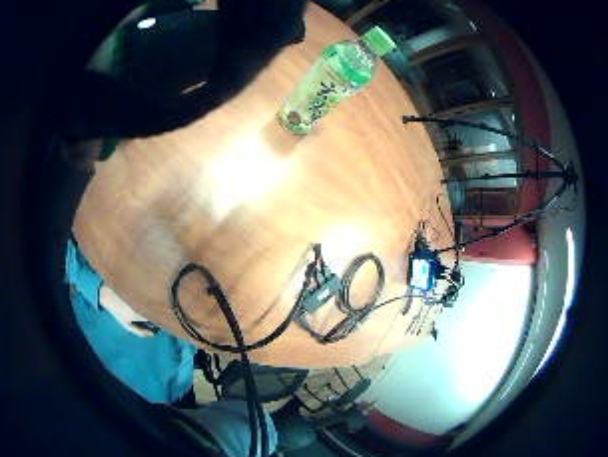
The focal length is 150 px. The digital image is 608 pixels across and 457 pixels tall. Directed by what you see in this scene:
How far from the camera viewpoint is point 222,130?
187 millimetres

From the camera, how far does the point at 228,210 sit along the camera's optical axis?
8.03 inches

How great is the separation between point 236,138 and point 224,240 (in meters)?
0.157

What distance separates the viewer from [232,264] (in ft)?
0.684

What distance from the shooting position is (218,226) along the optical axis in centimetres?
19.7

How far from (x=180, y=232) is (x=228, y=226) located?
0.069 metres

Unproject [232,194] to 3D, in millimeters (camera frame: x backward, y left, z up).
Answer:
(-206, 106, 48)

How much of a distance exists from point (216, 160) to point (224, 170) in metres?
0.020

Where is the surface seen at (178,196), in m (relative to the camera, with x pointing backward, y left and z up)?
(-0.166, 0.173, 0.040)

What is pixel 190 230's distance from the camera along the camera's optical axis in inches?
6.98

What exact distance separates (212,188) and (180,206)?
0.171ft

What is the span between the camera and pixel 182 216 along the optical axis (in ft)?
0.561

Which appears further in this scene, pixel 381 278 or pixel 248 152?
pixel 381 278

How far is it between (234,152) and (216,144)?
0.101ft

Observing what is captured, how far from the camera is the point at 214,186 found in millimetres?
192

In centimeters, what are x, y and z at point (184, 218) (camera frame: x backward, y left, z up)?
(-17.3, 16.4, 1.1)

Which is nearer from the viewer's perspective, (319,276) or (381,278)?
(319,276)

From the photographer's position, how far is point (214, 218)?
0.638ft

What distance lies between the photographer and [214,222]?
0.638 feet

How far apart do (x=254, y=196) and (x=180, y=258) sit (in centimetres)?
14.1
